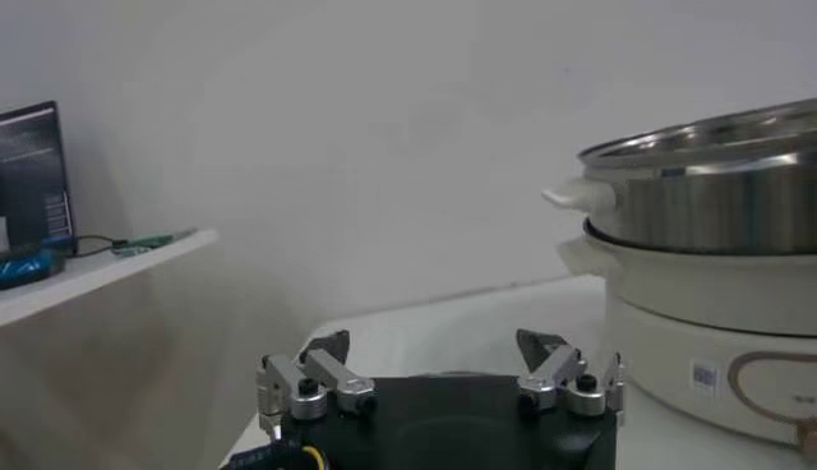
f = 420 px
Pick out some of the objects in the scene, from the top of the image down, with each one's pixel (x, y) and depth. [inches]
- stainless steel steamer pot: [744, 183], 10.1 in
- white electric cooker: [702, 235], 11.1 in
- blue black object: [22, 266], 17.1 in

